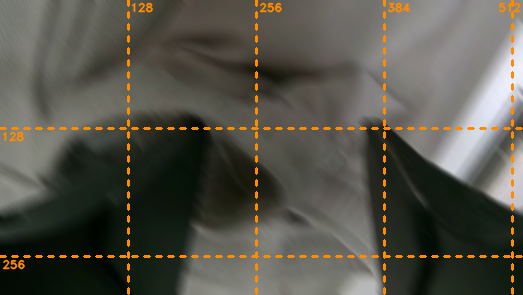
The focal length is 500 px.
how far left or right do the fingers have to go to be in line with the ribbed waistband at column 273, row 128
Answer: 0.6 centimetres left
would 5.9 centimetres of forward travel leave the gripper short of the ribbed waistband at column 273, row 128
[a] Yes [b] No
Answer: [b]
